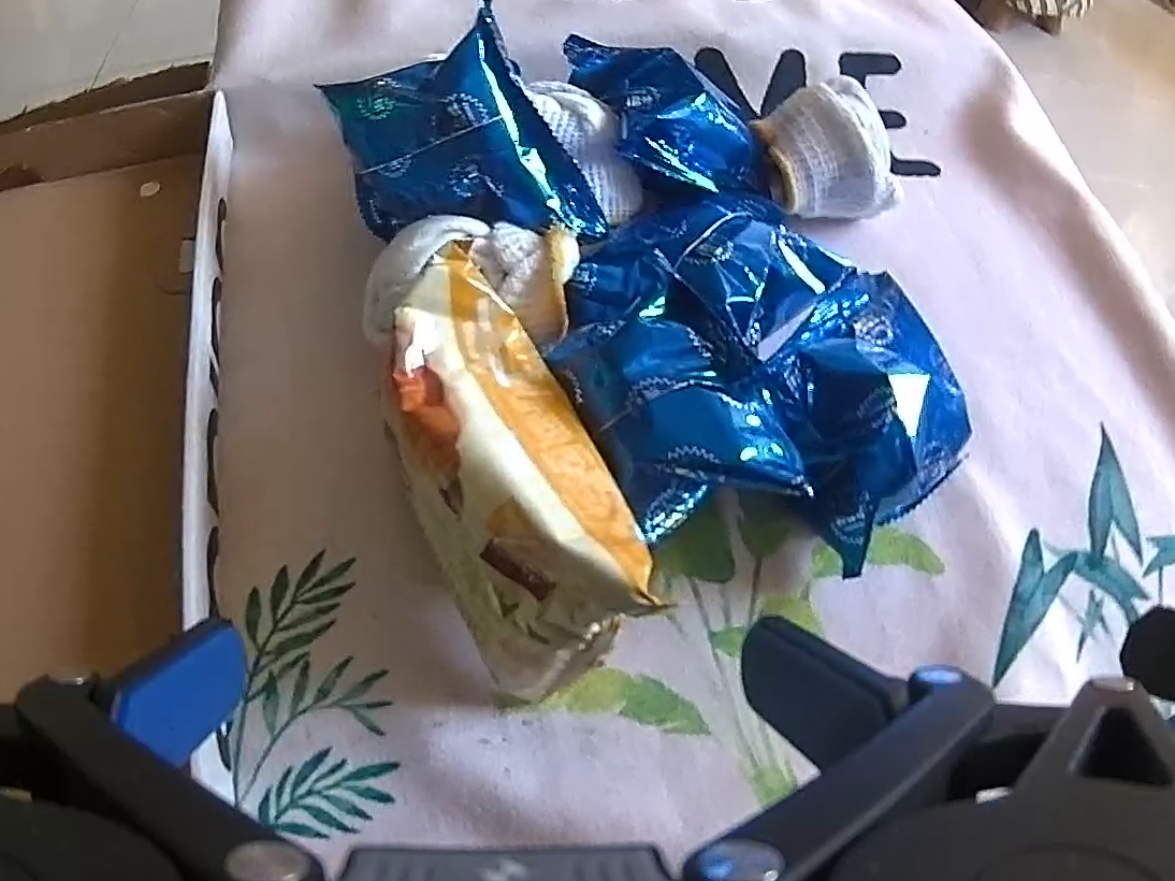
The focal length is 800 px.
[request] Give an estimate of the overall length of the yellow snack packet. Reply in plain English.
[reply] That's around 117 mm.
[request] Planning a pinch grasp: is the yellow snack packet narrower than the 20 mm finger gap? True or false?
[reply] False
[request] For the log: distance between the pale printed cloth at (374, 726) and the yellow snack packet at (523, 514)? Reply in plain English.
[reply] 94 mm
